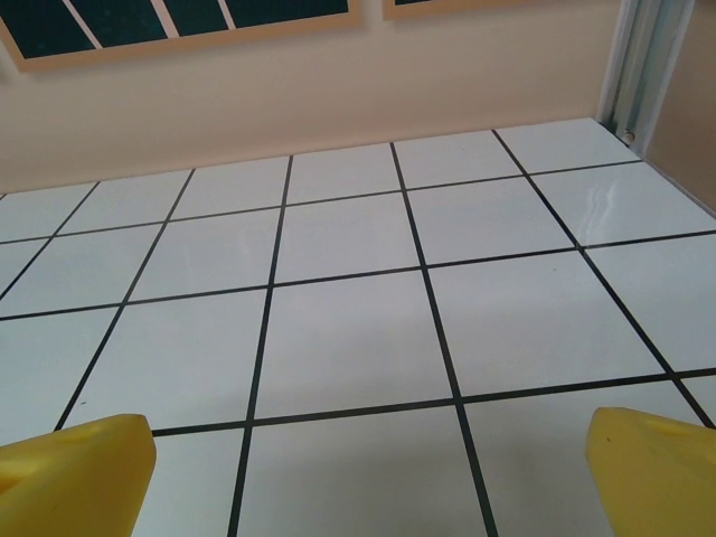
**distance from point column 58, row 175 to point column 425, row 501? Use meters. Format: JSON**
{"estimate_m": 0.495}

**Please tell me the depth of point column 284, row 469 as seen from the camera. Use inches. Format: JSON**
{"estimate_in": 7.6}

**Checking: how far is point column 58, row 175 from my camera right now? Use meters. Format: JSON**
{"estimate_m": 0.468}

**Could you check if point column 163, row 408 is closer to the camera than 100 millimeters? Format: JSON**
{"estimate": false}

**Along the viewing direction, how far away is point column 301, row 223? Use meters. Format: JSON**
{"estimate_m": 0.345}

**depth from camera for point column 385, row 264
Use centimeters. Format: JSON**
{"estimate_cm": 29.4}

